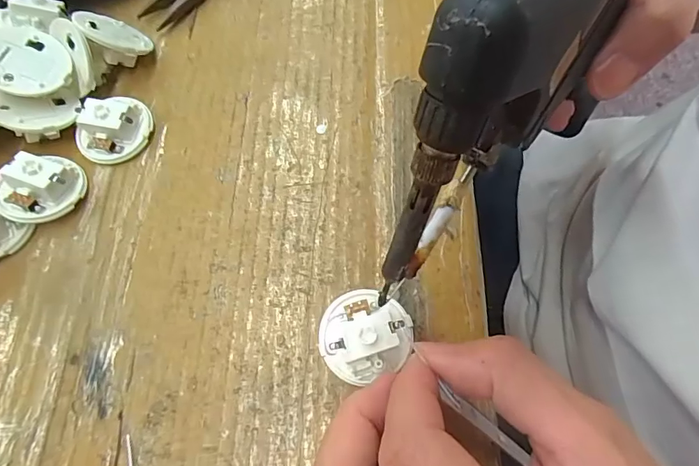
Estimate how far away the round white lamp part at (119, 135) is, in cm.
22.0
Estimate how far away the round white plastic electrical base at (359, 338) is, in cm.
18.0
